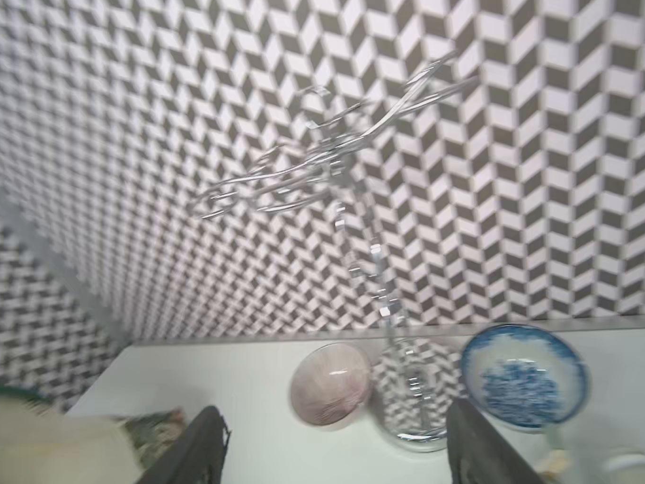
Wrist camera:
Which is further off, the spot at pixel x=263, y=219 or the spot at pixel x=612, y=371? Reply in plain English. The spot at pixel x=263, y=219 is the more distant one.
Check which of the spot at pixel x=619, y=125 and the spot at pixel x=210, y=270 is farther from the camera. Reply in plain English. The spot at pixel x=210, y=270 is more distant.
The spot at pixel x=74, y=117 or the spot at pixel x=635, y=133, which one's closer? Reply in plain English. That would be the spot at pixel x=635, y=133.
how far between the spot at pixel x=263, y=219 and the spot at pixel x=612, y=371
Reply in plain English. Around 19.1 inches.
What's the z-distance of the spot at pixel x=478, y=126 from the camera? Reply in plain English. Close to 15.3 inches.
